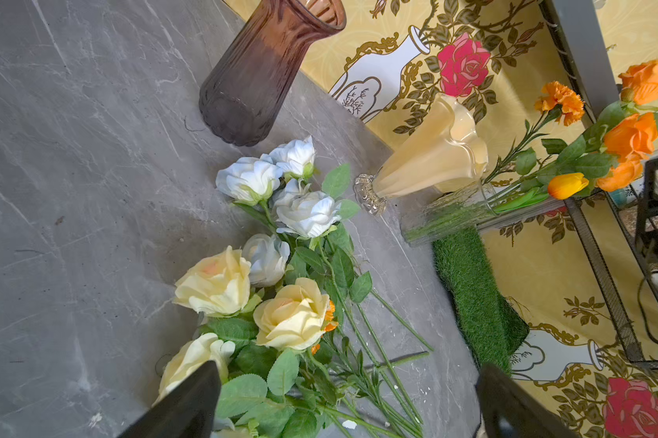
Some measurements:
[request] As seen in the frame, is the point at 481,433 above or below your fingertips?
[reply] below
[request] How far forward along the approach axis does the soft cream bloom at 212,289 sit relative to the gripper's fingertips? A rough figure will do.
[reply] 0.12 metres
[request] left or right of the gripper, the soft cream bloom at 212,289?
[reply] left
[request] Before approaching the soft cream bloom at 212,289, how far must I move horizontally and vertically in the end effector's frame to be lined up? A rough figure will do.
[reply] 0.12 metres left, then 0.06 metres down
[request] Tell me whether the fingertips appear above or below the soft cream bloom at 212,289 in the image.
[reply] below
